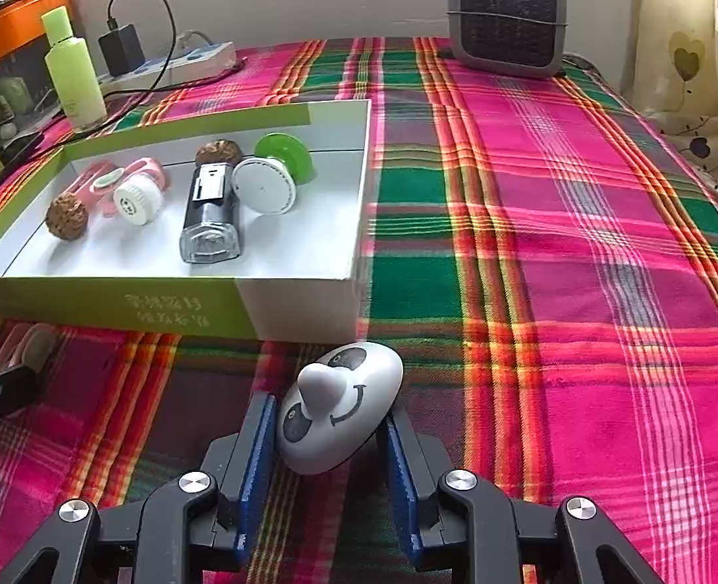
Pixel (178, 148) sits 24.6 centimetres from the camera.
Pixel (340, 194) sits 21.4 centimetres from the camera.
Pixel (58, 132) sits 38.1 centimetres from the camera.
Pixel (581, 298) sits 15.9 centimetres from the camera.
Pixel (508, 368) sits 14.0 centimetres from the camera.
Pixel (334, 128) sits 23.2 centimetres from the camera.
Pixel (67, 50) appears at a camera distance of 28.9 centimetres.
